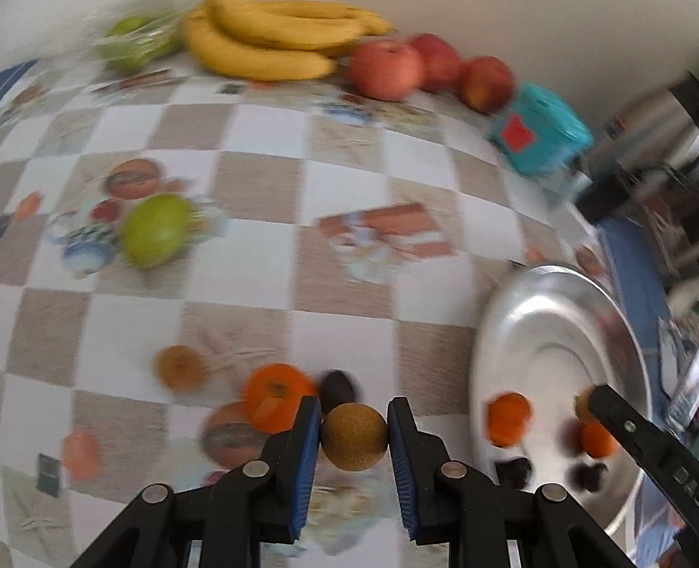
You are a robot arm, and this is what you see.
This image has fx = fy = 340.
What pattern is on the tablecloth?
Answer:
It has a checkered pattern with printed pictures on it.
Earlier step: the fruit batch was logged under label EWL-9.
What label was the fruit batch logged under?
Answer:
EWL-9
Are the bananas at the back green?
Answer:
No, the bananas are yellow.
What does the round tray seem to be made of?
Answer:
It seems to be made of shiny metal.
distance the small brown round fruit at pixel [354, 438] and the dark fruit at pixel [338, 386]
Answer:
60 mm
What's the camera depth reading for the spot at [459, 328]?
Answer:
223 mm
